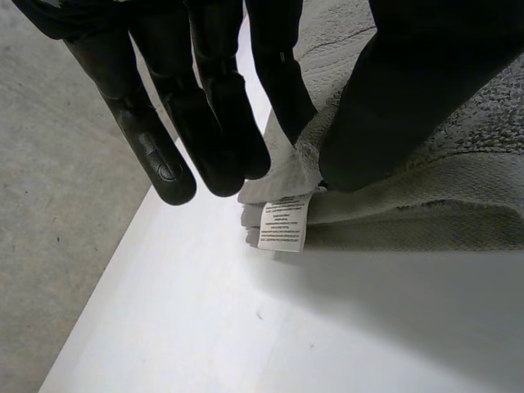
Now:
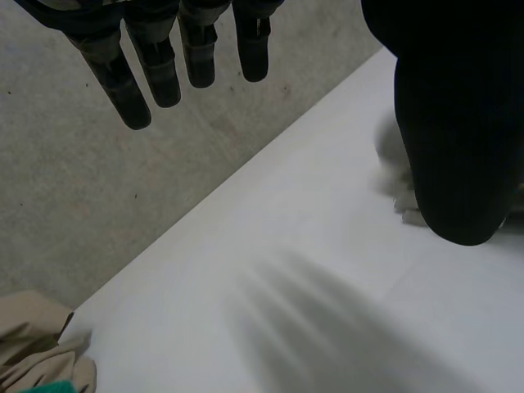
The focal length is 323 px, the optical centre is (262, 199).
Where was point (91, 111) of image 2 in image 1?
out of view
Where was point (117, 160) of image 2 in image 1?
[17, 208]
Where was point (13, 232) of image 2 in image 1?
out of view
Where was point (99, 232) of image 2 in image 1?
[32, 292]
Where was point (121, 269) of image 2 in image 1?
[76, 320]
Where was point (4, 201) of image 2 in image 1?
out of view
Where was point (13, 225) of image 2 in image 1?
out of view
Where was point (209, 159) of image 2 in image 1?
[123, 169]
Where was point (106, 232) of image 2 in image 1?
[42, 290]
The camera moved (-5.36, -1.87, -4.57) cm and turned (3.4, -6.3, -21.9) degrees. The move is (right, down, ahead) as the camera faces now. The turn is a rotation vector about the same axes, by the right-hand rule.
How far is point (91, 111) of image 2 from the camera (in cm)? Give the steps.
In image 1: out of view, so can't triangulate
Depth by eye ≈ 60.8 cm
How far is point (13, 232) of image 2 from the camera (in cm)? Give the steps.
In image 1: out of view, so can't triangulate
Depth by eye ≈ 59.1 cm
